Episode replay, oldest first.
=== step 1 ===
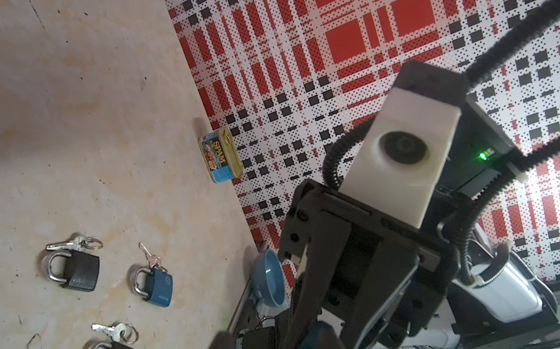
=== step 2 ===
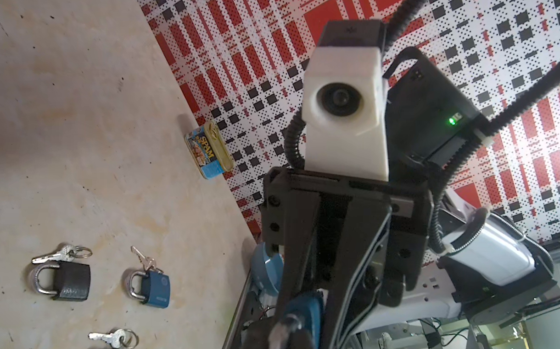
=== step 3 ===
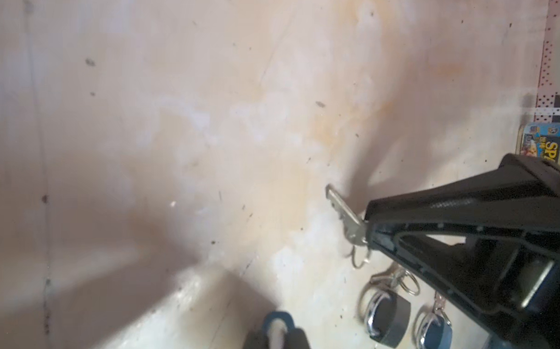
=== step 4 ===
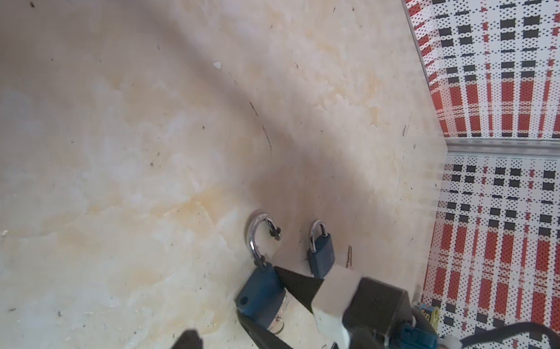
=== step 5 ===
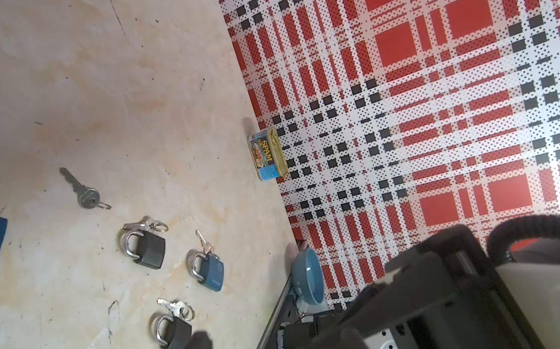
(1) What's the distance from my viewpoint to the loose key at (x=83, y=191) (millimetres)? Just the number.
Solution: 280
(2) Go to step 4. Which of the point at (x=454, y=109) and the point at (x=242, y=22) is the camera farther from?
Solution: point at (x=454, y=109)
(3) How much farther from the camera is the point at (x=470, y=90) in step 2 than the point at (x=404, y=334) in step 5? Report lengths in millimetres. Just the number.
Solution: 485
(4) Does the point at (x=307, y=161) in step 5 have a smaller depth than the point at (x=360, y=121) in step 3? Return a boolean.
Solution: False
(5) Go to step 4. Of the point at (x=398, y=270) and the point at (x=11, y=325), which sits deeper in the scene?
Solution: point at (x=398, y=270)
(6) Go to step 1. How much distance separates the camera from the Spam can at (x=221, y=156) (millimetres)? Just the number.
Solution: 610
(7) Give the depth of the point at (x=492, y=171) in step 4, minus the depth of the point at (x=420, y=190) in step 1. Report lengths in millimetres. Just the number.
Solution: 706
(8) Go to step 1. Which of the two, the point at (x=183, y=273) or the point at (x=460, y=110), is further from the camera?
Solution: point at (x=183, y=273)
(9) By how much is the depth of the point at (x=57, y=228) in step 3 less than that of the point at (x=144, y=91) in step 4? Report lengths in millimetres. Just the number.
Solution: 105
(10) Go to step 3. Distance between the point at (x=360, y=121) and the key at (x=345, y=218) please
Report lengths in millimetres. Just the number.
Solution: 50
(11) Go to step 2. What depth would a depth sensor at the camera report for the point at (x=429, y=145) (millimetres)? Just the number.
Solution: 228
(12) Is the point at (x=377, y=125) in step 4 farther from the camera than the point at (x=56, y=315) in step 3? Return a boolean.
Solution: True
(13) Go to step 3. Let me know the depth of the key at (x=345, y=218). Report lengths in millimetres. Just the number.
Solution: 170
